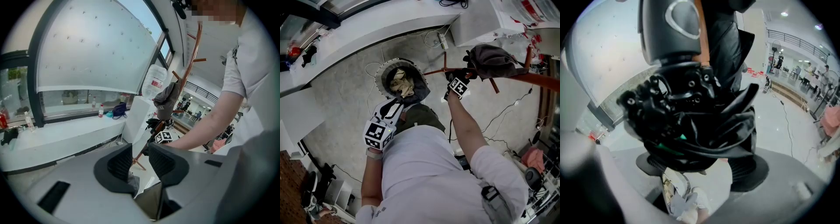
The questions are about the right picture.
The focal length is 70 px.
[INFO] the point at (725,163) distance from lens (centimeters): 52.8
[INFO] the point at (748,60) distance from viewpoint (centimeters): 106.2
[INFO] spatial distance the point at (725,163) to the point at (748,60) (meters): 1.929
